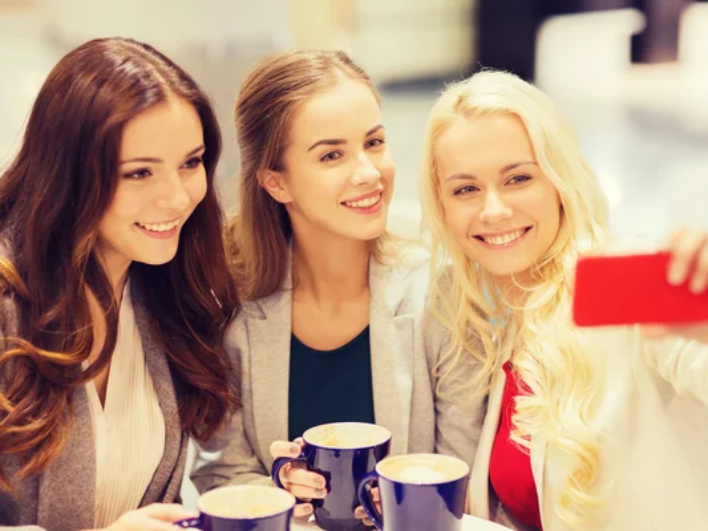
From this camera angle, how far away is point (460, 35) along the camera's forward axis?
371 centimetres

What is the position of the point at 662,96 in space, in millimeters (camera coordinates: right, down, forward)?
(1374, -755, 3861)

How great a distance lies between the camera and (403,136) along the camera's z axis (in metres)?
3.68

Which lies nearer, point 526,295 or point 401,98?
point 526,295

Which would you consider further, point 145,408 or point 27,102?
point 27,102

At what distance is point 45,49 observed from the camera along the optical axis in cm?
306

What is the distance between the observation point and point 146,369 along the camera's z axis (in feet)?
5.07

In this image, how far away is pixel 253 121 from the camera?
5.85ft

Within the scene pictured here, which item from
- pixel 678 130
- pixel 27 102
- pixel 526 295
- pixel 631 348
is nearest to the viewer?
pixel 631 348

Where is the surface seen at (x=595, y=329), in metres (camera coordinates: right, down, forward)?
(0.39, 0.10, 1.40)

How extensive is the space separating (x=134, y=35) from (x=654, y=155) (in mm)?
2338

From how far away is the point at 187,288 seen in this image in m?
1.58

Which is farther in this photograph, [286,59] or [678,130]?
[678,130]

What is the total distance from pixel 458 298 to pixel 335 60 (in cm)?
55

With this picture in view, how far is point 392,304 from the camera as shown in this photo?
1.70 metres

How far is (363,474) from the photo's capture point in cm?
118

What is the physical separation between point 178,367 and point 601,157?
290 cm

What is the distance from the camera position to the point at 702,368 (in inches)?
43.8

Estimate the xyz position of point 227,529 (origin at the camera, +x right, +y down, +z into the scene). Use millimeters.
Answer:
(-145, 304, 994)

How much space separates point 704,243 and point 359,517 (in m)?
0.62

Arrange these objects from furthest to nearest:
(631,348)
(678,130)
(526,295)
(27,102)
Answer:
(678,130) → (27,102) → (526,295) → (631,348)

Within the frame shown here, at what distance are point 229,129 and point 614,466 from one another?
201 cm

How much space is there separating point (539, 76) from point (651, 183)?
711mm
